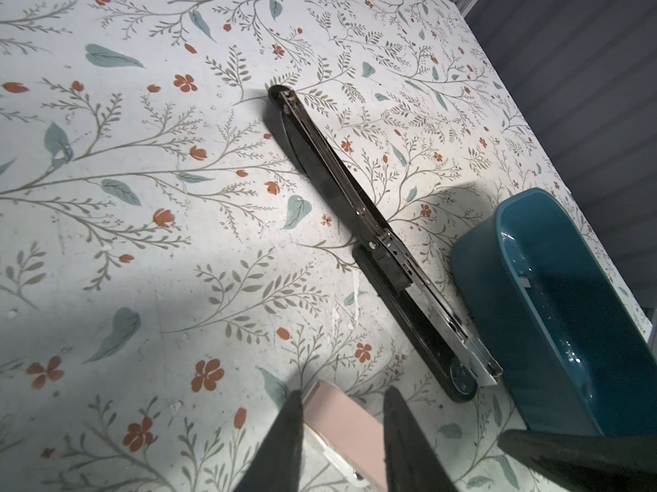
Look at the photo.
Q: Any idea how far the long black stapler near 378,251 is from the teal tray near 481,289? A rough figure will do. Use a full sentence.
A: The distance of the long black stapler near 378,251 from the teal tray near 481,289 is about 109 millimeters.
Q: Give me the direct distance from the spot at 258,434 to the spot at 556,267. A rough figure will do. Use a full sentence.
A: The estimated distance from the spot at 556,267 to the spot at 258,434 is 366 millimeters.
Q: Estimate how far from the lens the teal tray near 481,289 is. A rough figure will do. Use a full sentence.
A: Along the camera's viewing axis, the teal tray near 481,289 is 246 millimeters out.
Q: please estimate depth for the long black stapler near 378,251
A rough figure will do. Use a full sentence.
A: Along the camera's viewing axis, the long black stapler near 378,251 is 219 millimeters out.
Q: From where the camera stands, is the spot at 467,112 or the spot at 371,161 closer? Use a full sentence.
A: Between the spot at 467,112 and the spot at 371,161, the one closer to the camera is the spot at 371,161.
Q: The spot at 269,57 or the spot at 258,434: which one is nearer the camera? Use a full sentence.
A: The spot at 269,57 and the spot at 258,434 differ in depth, and the closer of them is the spot at 258,434.
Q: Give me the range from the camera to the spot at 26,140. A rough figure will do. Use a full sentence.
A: The camera sees the spot at 26,140 at a depth of 164 millimeters.
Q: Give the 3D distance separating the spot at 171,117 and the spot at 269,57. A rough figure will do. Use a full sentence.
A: From the spot at 171,117 to the spot at 269,57 it is 122 millimeters.
